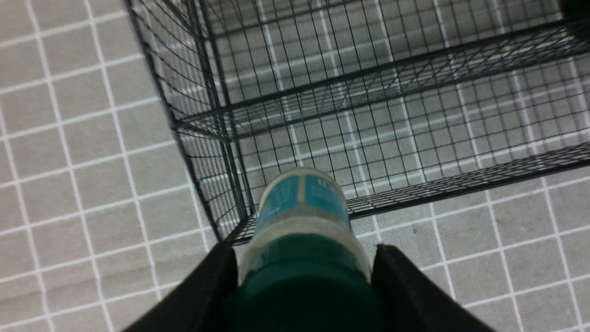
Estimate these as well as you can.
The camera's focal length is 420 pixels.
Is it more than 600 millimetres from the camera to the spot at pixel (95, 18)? No.
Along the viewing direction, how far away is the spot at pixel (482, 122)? I'd estimate 36.7 centimetres.
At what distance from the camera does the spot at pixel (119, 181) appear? It's 37.3 centimetres away.
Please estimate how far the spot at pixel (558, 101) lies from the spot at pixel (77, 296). My estimate is 45.8 centimetres.
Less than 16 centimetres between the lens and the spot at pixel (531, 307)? No.
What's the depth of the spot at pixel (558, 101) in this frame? Roughly 36.7 centimetres.
